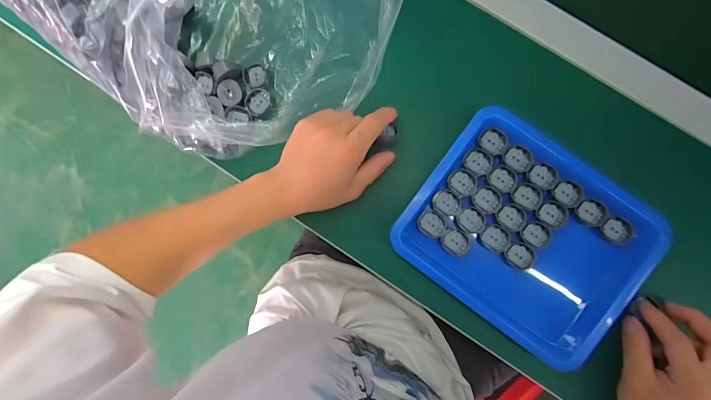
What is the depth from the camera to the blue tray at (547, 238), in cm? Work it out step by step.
Edge pixels: (434, 167), (626, 307)
Real size across the line of sight ≈ 23.0 cm
Size in the image = sqrt((626 - 434)^2 + (307 - 167)^2) = 238 px
Focal length ≈ 370 px
Distance = focal length * real size / size in the image = 370 * 23.0 / 238 = 35.8 cm
